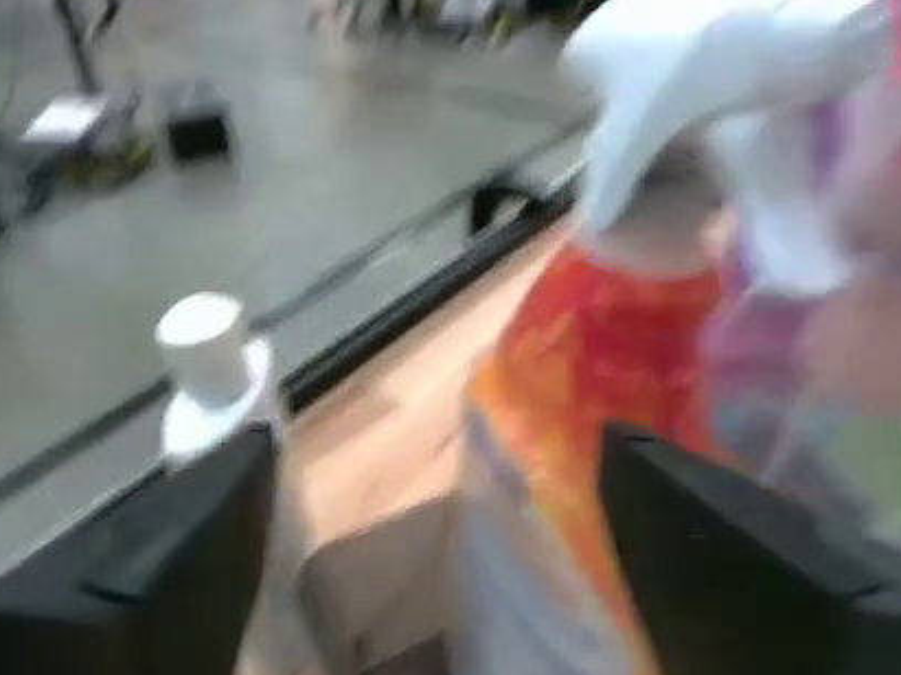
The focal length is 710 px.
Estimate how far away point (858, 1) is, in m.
0.15
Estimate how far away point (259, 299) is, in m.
2.17
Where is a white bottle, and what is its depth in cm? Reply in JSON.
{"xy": [218, 360], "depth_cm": 23.6}
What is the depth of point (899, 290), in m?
0.19
